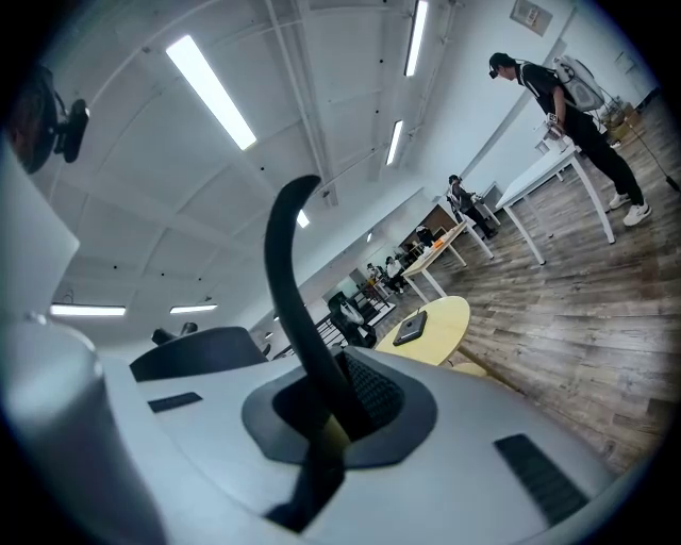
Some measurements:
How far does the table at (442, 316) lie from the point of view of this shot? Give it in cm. 65.2 centimeters
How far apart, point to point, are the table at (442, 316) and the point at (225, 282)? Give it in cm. 513.4 centimeters
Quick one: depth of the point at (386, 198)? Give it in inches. 175.7 inches
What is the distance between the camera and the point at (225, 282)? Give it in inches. 159.8 inches
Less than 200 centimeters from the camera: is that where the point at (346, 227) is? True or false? false
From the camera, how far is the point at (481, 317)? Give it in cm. 125.6 centimeters
